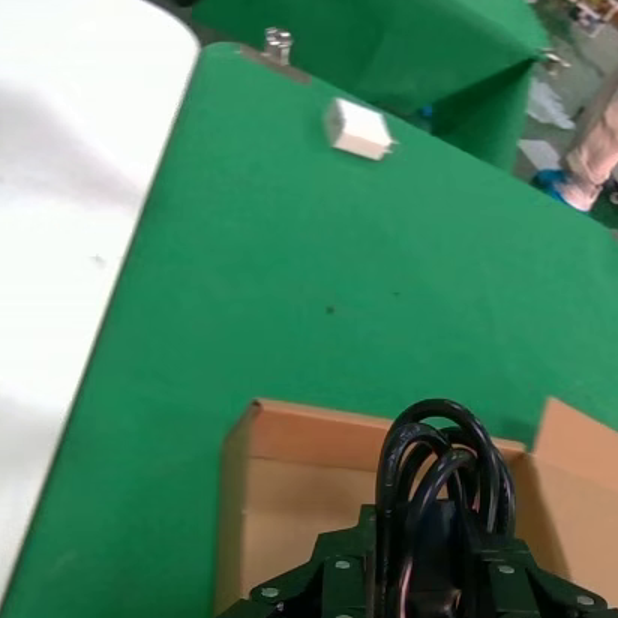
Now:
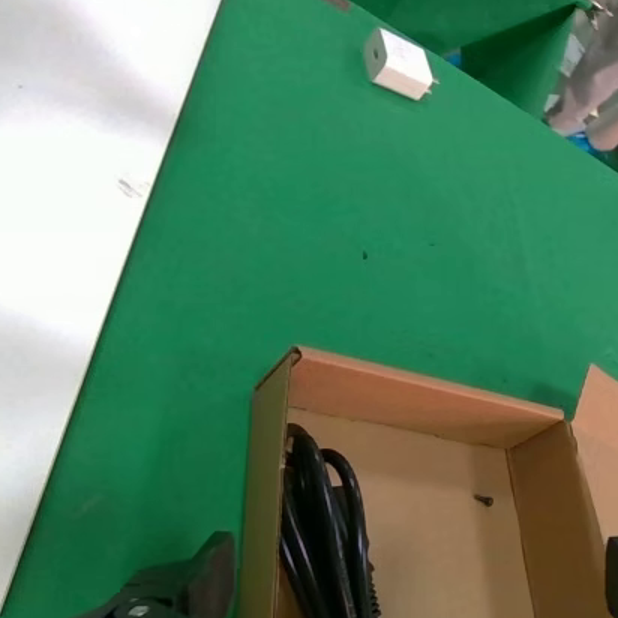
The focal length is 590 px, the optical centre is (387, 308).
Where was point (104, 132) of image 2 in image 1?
[76, 214]
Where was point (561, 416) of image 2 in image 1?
[523, 449]
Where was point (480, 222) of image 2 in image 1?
[444, 270]
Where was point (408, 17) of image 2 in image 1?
[376, 82]
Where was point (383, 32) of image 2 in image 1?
[340, 101]
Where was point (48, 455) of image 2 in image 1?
[24, 516]
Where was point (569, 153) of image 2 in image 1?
[531, 199]
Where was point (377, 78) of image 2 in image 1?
[337, 143]
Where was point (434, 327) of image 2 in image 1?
[400, 373]
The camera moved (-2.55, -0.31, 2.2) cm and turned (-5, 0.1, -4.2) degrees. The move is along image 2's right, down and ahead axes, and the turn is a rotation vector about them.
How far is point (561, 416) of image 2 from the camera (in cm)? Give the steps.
Match in image 1: (523, 449)
Lens distortion: small
With the camera's turn undone = (523, 449) rotated by (5, -0.1, 4.2) degrees = (511, 405)
Parallax in x = 511 - 561 = -50 px
Pixels from centre = 511 - 387 = 124 px
Depth = (focal length × move right - pixels from centre × move ahead) / parallax = (590 × (-2.55) - 124 × 2.2) / (-50) = (-1504.5 - 272.8) / (-50) = -1777.3 / (-50) = 35.5 cm
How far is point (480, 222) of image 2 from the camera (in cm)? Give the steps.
Match in image 1: (444, 270)
Lens distortion: small
With the camera's turn undone = (444, 270) rotated by (5, -0.1, 4.2) degrees = (448, 222)
Parallax in x = 448 - 480 = -32 px
Pixels from centre = 448 - 387 = 61 px
Depth = (focal length × move right - pixels from centre × move ahead) / parallax = (590 × (-2.55) - 61 × 2.2) / (-32) = (-1504.5 - 134.2) / (-32) = -1638.7 / (-32) = 51.2 cm
